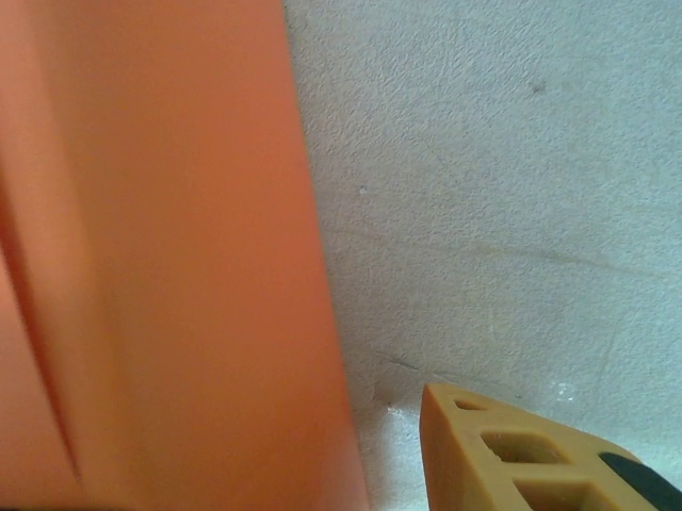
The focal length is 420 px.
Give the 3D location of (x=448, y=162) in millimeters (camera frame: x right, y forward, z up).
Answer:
(24, 92, 20)

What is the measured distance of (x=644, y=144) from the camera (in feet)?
0.276

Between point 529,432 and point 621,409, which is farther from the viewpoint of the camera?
point 621,409

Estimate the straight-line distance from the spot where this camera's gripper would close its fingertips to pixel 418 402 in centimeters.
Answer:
2.2

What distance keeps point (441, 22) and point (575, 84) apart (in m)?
0.030

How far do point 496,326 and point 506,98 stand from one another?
50mm

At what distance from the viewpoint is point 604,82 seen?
3.29 inches

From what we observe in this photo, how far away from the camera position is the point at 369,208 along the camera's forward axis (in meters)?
0.097

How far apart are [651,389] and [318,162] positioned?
9.0 cm

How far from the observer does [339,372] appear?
0.102 m

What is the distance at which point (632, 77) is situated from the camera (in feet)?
0.271

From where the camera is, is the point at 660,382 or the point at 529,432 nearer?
the point at 529,432

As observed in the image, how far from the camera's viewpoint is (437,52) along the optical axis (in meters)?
0.089

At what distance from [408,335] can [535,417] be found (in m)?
0.034

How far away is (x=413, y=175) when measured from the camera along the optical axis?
9.4 centimetres

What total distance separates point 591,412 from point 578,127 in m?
0.064

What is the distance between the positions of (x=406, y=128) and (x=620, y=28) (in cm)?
4.5

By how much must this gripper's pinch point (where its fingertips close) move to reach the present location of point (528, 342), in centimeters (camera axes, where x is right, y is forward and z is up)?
(4.3, 0.2, 1.3)

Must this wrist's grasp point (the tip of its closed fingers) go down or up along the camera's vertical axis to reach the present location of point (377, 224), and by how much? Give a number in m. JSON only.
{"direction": "up", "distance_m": 0.041}

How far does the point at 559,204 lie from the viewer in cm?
8.9

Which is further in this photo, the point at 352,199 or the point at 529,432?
the point at 352,199

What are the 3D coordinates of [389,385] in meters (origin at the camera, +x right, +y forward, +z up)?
(0.013, 0.104, -0.033)

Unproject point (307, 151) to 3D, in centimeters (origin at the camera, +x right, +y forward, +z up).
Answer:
(-0.7, 9.7, 2.3)

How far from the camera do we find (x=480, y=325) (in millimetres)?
97
